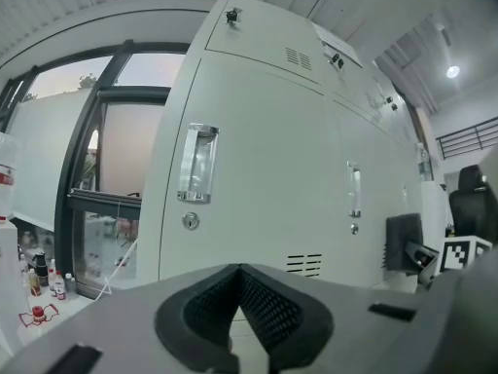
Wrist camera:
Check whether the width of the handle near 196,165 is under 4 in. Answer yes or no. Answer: Yes
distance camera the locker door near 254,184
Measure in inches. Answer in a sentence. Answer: Looking through the camera, the locker door near 254,184 is about 7.9 in away.
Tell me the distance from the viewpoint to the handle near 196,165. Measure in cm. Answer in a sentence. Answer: The handle near 196,165 has a depth from the camera of 18.8 cm.
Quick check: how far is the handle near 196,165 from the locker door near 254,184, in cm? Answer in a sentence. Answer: The distance separating the handle near 196,165 and the locker door near 254,184 is roughly 8.2 cm.
